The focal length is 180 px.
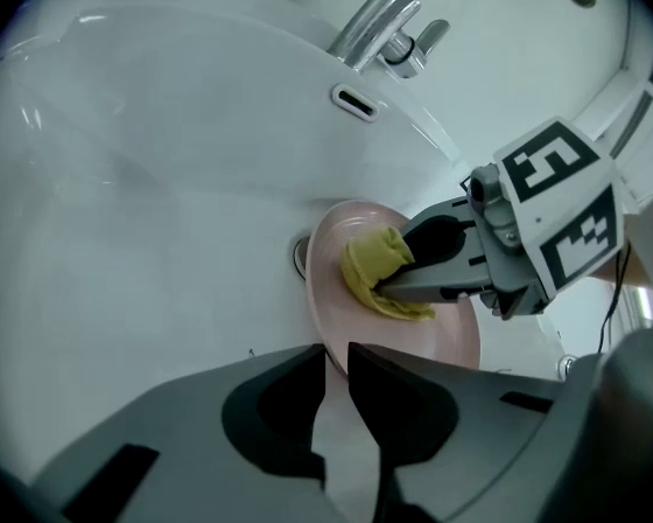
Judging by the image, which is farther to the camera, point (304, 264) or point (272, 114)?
point (304, 264)

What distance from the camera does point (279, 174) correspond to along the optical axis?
0.155 meters

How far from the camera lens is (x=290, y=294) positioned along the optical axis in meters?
0.150

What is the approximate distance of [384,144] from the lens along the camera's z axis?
0.168 meters

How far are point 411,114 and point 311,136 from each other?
0.720 feet

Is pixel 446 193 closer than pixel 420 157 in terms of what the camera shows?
No

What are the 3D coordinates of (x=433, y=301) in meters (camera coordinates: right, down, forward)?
(0.085, 0.033, 0.126)

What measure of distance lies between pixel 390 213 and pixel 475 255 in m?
0.108

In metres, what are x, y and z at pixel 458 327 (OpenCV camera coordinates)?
(0.152, 0.078, 0.167)

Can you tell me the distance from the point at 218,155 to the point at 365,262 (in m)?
0.149

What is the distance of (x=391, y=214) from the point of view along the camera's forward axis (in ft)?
0.632

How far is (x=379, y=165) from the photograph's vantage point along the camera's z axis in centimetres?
19.0

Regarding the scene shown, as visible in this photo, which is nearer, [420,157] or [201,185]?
[201,185]

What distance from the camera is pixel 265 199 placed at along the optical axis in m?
0.167

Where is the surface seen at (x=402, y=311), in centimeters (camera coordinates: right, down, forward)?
(7.2, 4.7, 15.5)

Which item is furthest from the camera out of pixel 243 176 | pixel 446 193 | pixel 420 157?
pixel 446 193

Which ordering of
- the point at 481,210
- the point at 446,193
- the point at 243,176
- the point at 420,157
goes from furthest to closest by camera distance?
the point at 446,193 > the point at 420,157 > the point at 243,176 > the point at 481,210

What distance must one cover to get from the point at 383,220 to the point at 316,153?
0.099 meters

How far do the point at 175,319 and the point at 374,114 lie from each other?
0.771ft

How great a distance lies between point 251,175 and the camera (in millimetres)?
144

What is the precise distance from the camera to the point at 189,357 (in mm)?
88

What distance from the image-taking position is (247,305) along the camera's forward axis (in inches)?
5.00

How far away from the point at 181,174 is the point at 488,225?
0.245m
